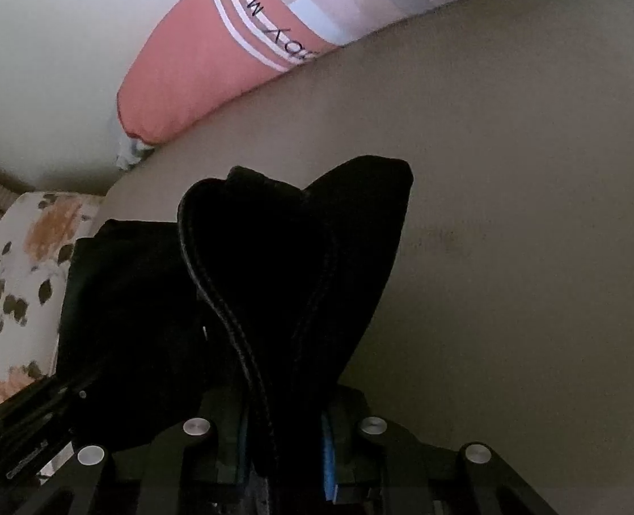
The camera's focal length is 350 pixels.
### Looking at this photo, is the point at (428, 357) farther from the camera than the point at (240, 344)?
yes

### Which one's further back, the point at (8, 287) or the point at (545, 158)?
the point at (8, 287)

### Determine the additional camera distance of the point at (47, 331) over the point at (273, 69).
17.9 cm

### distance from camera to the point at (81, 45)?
39.2 cm

